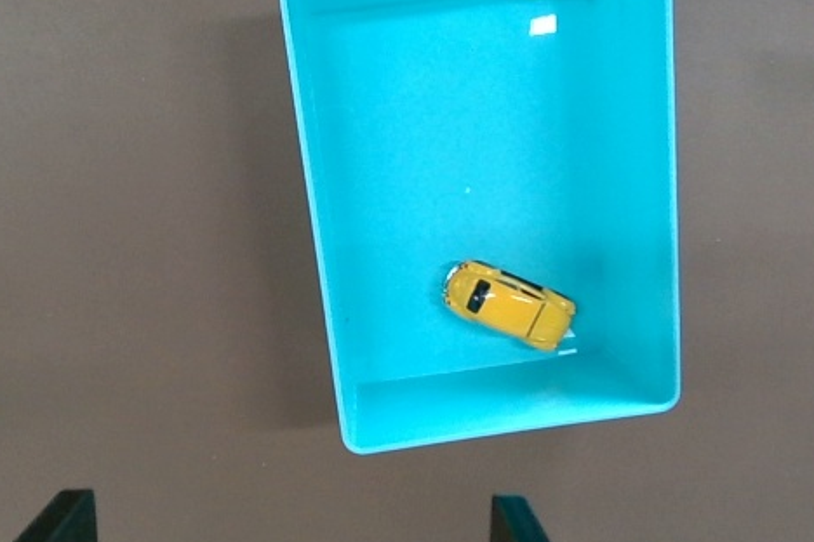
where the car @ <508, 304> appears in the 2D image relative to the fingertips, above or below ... Above.
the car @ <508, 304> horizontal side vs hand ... Right.
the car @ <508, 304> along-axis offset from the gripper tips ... 35.7 cm.
